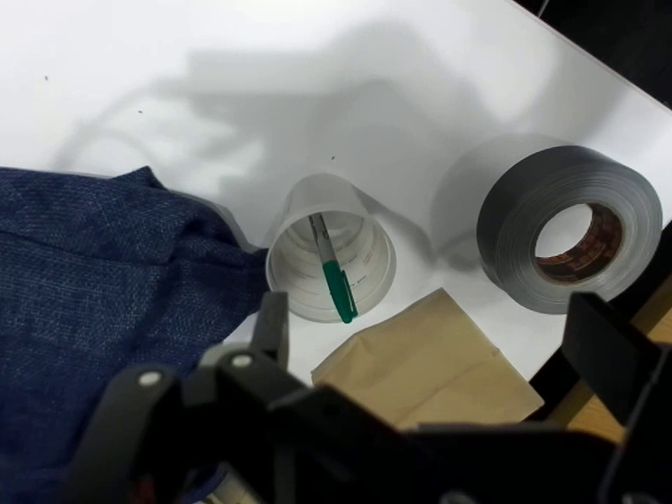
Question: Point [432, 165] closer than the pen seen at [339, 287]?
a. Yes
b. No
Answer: b

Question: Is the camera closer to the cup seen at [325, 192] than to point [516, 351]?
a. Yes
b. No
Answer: a

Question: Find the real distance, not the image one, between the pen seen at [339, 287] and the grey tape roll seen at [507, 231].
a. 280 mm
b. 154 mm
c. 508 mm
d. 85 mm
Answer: b

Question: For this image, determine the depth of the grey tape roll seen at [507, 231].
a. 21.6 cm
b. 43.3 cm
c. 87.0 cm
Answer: b

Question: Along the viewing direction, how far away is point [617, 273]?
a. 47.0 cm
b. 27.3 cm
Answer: a

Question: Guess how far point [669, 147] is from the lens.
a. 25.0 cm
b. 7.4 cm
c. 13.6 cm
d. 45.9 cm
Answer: d

